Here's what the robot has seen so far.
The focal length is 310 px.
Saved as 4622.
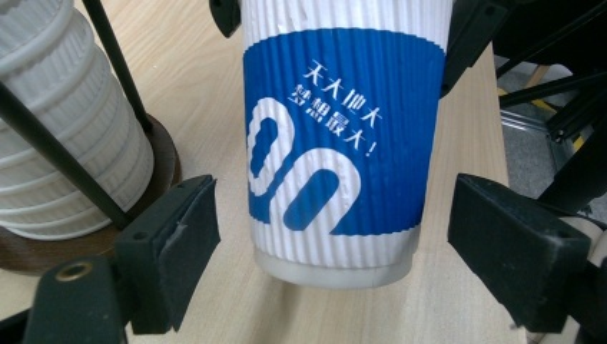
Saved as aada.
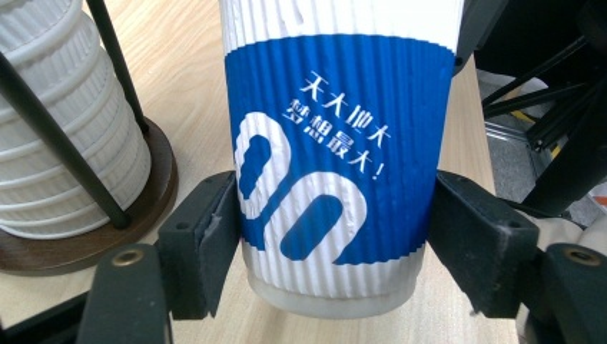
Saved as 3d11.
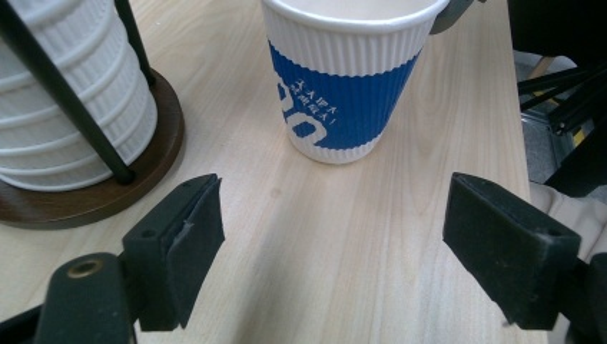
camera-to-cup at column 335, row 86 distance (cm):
12.2
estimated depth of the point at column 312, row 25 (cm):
10.0
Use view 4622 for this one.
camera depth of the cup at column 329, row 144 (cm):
7.8
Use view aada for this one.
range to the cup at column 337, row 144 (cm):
6.1
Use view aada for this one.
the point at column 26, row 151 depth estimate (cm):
10.4
